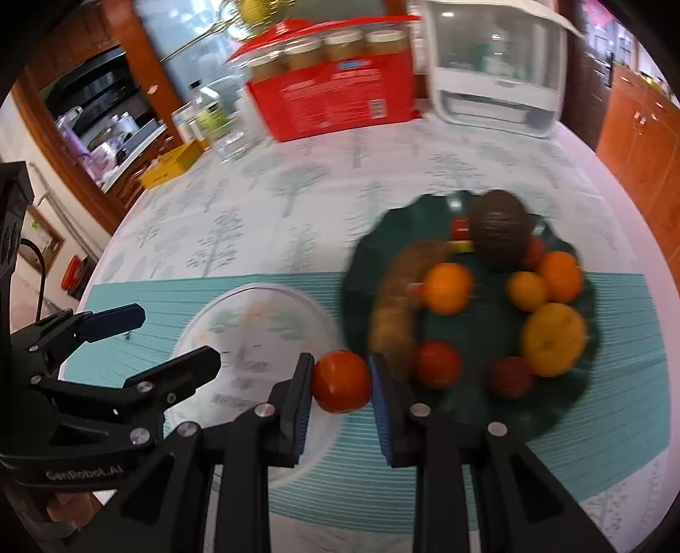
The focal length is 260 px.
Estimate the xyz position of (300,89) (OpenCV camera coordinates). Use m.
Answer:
(-0.068, -0.340, 0.335)

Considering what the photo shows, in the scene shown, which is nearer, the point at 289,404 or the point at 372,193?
the point at 289,404

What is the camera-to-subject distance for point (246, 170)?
417 mm

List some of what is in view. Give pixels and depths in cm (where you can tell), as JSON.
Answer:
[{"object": "green dish", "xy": [467, 323], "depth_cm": 19.2}, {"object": "tomato", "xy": [341, 381], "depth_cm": 10.7}, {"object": "brown banana", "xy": [395, 306], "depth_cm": 17.9}, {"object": "white container", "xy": [497, 68]}, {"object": "red box", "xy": [335, 101], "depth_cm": 36.1}, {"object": "white plate", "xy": [254, 335], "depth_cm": 23.8}]

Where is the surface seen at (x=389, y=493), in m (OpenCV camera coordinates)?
(0.035, 0.148, 0.147)

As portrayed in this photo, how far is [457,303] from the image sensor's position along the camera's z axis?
17.6cm

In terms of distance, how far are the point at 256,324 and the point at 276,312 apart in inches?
0.90

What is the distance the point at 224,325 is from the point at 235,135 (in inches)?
15.86

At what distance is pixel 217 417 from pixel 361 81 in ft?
1.648

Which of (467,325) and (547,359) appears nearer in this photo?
(547,359)

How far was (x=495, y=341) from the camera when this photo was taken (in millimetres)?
179

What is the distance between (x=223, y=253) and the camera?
309mm

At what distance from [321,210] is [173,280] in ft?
0.740

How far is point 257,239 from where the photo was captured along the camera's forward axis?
0.307m

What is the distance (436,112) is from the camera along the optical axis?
0.408m

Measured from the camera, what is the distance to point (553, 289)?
0.162m

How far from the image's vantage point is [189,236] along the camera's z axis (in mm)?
353

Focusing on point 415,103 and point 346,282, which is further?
point 415,103
